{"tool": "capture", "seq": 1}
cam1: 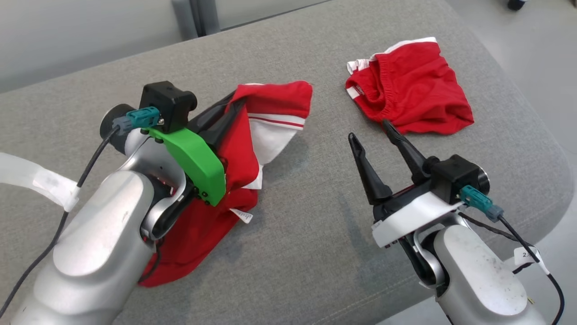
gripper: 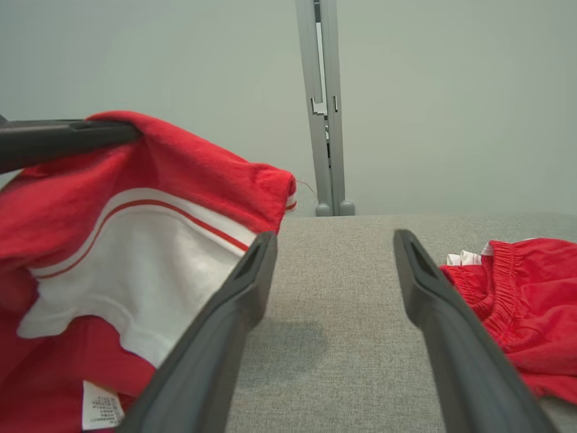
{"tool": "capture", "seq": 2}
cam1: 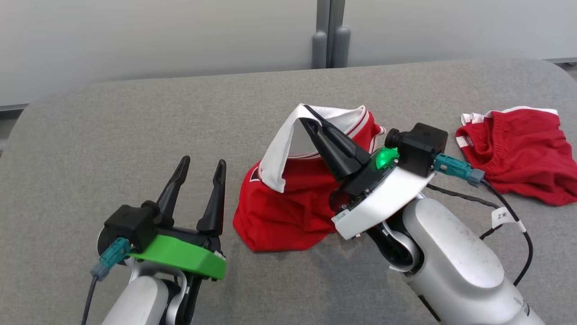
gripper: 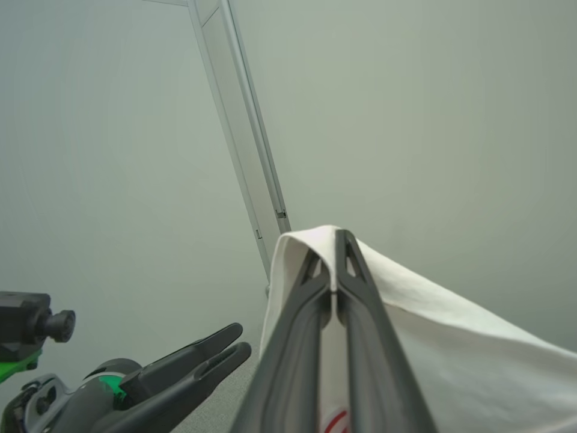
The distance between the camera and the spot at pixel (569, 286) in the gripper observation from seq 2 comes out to 46.2 cm.
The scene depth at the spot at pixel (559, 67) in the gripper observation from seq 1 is 46.7 cm.
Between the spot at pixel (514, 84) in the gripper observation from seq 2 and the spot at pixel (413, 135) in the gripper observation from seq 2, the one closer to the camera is the spot at pixel (514, 84) in the gripper observation from seq 2.
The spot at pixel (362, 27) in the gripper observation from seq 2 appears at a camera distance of 60.6 cm.
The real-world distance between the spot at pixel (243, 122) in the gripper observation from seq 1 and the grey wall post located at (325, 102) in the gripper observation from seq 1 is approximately 18.5 cm.
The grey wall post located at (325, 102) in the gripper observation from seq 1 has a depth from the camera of 61.7 cm.
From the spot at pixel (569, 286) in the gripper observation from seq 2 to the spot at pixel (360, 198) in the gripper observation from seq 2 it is 45.5 cm.
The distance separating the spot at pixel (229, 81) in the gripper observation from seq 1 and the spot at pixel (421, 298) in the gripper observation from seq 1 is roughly 64.6 cm.
